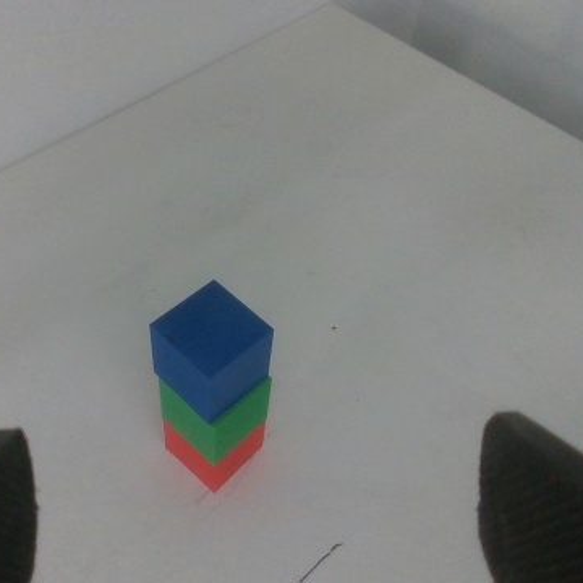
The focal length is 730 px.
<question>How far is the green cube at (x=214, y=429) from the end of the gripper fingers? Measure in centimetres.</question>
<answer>31.7</answer>
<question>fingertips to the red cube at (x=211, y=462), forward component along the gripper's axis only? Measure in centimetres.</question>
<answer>30.1</answer>
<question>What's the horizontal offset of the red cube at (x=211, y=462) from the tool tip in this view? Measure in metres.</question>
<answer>left: 0.021</answer>
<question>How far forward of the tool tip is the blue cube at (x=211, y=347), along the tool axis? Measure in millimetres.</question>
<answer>255</answer>
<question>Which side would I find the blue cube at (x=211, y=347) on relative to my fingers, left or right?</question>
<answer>left</answer>
